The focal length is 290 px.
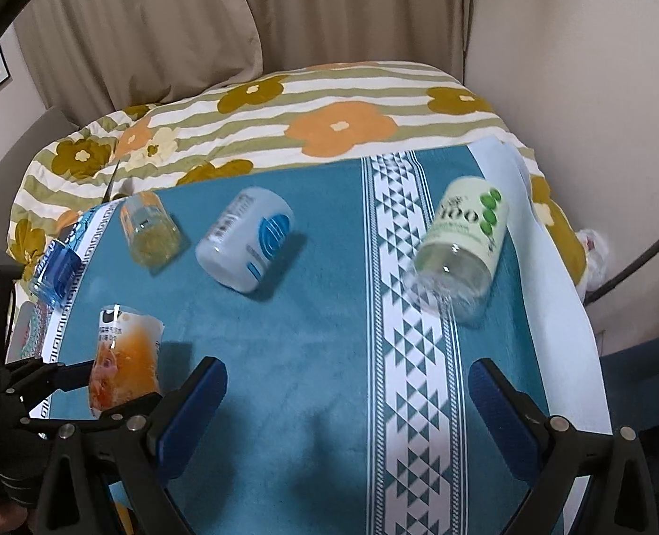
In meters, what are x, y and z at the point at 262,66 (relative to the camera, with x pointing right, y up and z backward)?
(-0.297, 0.860, -0.998)

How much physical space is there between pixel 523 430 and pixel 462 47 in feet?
4.859

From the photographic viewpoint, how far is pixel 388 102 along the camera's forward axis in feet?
2.439

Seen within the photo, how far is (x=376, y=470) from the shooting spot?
15.6 cm

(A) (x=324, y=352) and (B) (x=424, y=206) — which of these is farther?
(B) (x=424, y=206)

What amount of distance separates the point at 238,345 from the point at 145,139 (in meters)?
1.116

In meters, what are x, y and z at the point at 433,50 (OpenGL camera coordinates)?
(0.487, 1.065, -1.044)

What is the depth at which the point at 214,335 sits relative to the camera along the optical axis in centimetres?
23.0

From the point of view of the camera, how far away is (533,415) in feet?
0.208

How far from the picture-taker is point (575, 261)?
1.182 ft

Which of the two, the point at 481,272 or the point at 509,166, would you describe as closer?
the point at 481,272

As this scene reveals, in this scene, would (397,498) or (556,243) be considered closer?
(397,498)

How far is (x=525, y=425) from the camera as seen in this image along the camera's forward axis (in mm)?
61

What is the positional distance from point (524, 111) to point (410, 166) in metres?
0.790

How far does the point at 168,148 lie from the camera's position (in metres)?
0.833

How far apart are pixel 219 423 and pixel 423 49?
1.550m

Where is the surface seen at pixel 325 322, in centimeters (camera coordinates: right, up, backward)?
(-0.4, -4.3, -22.3)

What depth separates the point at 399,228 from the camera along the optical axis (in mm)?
264

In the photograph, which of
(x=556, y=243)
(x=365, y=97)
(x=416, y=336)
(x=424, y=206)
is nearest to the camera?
(x=416, y=336)

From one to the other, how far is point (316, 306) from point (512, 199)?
202mm

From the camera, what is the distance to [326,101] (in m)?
0.783

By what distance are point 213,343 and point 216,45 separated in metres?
1.354

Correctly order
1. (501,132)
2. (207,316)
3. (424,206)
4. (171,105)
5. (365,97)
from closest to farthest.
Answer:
(207,316), (424,206), (501,132), (365,97), (171,105)
